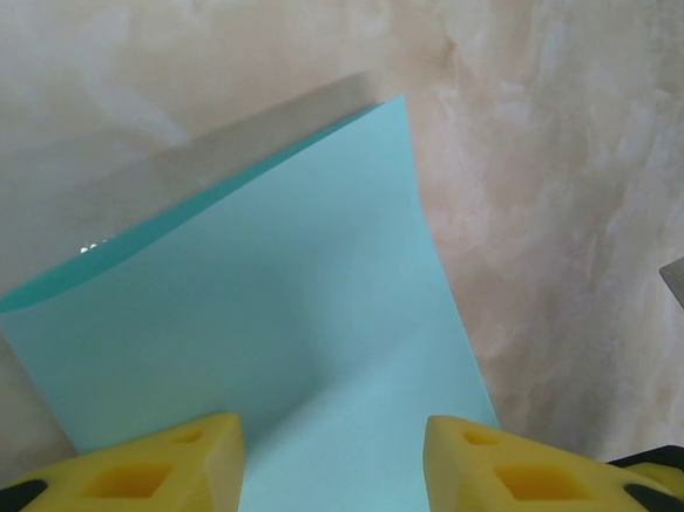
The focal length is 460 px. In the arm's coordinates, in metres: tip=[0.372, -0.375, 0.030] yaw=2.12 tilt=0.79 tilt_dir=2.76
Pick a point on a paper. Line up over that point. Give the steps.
Paper: pixel (290, 311)
Going straight down, the gripper lands at: (297, 418)
Offset right in the picture ≈ -0.003 m
Offset up in the picture ≈ 0.024 m
Picture right, in the arm's axes = (cos(yaw), sin(yaw)) = (cos(2.12), sin(2.12)) = (-0.522, 0.853)
Picture up, in the arm's axes = (-sin(yaw), cos(yaw)) = (-0.853, -0.522)
Move = offset right × picture right + offset up × picture up = -0.003 × (-0.522, 0.853) + 0.024 × (-0.853, -0.522) = (-0.019, -0.015) m
New position = tip + move = (0.372, -0.375) + (-0.019, -0.015) = (0.353, -0.390) m
Length of the move = √((-0.019)² + (-0.015)²) = 0.024 m
Lined up already (within 0.02 m)? 0.024 ≥ 0.02, so no
